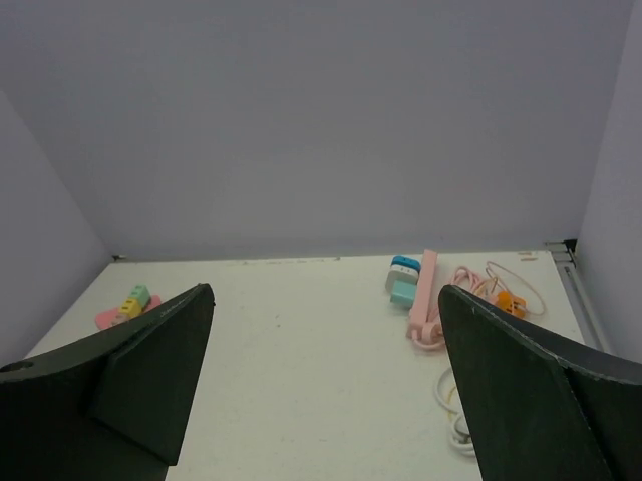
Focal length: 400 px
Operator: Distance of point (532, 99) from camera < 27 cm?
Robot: no
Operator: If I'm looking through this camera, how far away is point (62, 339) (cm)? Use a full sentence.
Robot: From the lens, point (62, 339) is about 87.9 cm away.
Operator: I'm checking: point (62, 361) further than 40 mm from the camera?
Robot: yes
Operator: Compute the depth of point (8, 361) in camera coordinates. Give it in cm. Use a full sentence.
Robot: The distance between the lens and point (8, 361) is 85.2 cm.
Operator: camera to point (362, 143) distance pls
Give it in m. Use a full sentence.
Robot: Seen from the camera, point (362, 143) lies at a depth of 0.774 m.
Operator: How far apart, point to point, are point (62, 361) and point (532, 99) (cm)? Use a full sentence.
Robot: Measured in 3D, the distance from point (62, 361) to point (532, 99) is 76.1 cm.
